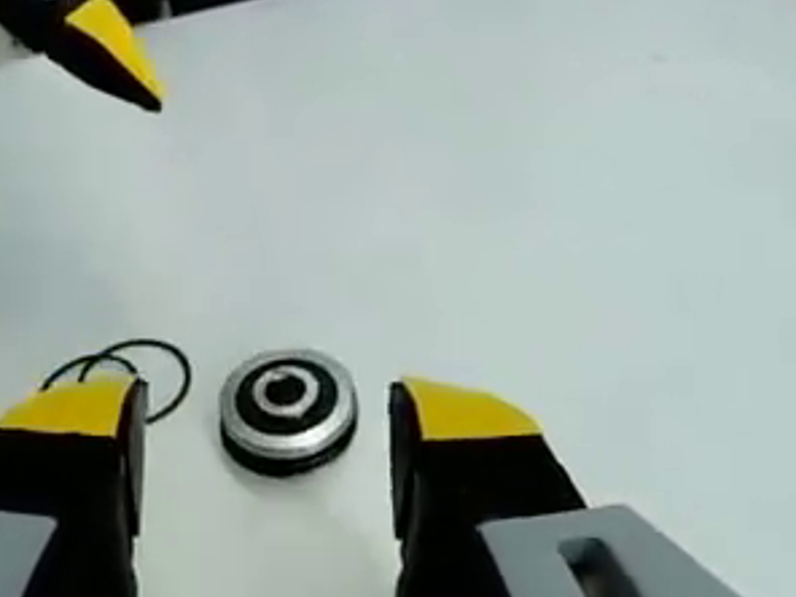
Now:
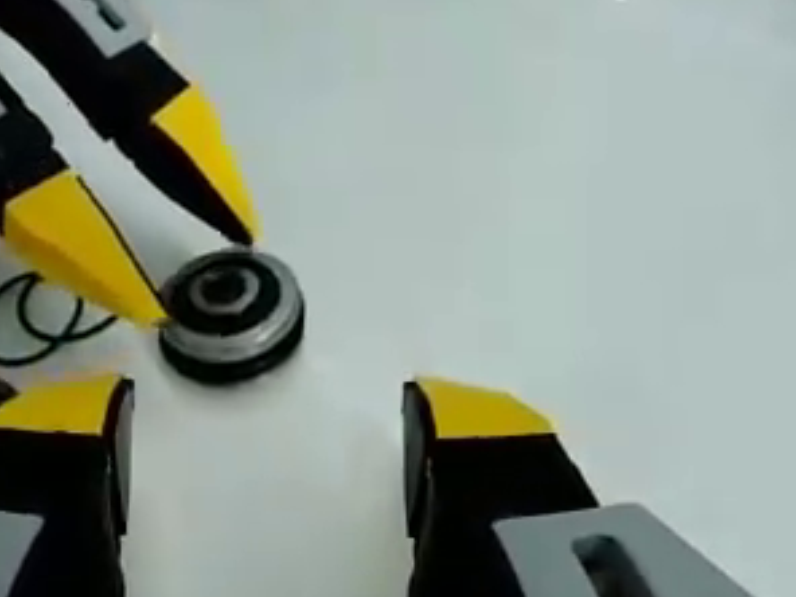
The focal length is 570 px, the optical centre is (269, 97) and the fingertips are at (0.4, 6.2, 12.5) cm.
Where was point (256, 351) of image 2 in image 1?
[311, 450]
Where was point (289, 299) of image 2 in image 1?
[344, 399]
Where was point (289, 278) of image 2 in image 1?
[342, 375]
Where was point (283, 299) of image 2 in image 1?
[340, 400]
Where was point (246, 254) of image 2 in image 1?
[303, 354]
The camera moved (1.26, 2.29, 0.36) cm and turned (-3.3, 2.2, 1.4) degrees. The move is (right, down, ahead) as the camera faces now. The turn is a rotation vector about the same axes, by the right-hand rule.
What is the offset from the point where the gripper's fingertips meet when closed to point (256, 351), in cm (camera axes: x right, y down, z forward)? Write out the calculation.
Match in image 1: (311, 450)
Lens distortion: too large to triangulate
Depth by eye ≈ 13.9 cm
Right of the camera ≈ -0.3 cm
Down from the camera ≈ 6.7 cm
Offset = (right, down, depth) - fingertips = (-0.3, 6.7, 13.9) - (0.4, 6.2, 12.5) = (-0.7, 0.5, 1.4) cm
Is that point where the fingertips would close? maybe
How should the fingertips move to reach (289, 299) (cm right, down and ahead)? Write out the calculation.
Match in image 1: (344, 399)
Lens distortion: too large to triangulate
Depth by eye ≈ 15.1 cm
Right of the camera ≈ 0.5 cm
Down from the camera ≈ 5.6 cm
Offset = (right, down, depth) - fingertips = (0.5, 5.6, 15.1) - (0.4, 6.2, 12.5) = (0.1, -0.6, 2.6) cm
Is that point where the fingertips would close? no
